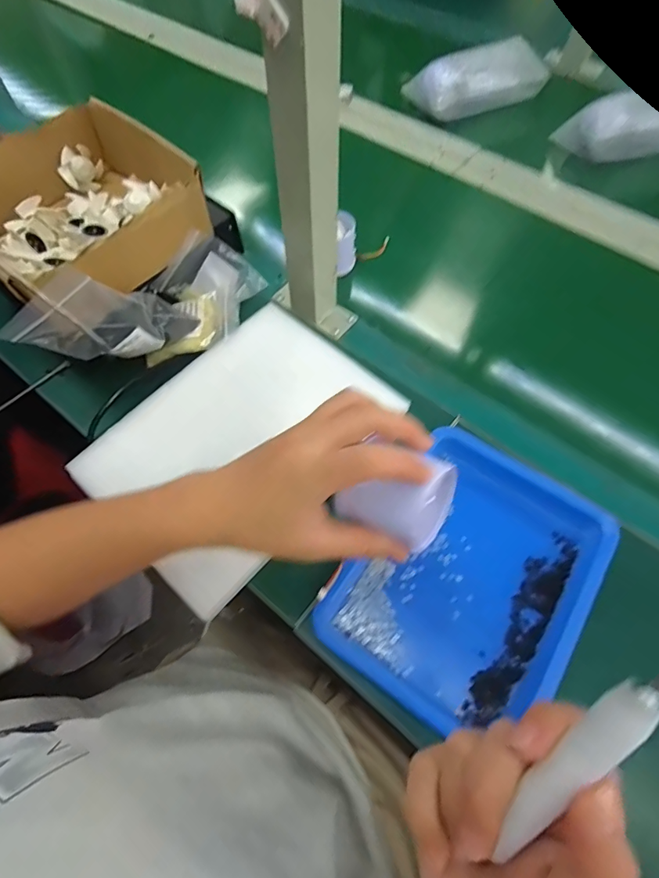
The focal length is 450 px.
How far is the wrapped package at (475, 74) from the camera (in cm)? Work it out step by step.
Edge pixels: (406, 100), (543, 61)
Actual span ≈ 22.5 cm
Span in pixels = sqrt((543 - 406)^2 + (100 - 61)^2) = 142 px
Distance = focal length * actual span / span in pixels = 450 * 22.5 / 142 = 71.3 cm
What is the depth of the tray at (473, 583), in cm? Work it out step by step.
Edge pixels: (556, 482), (400, 705)
Actual span ≈ 22.2 cm
Span in pixels = sqrt((556 - 400)^2 + (705 - 482)^2) = 272 px
Distance = focal length * actual span / span in pixels = 450 * 22.2 / 272 = 36.7 cm
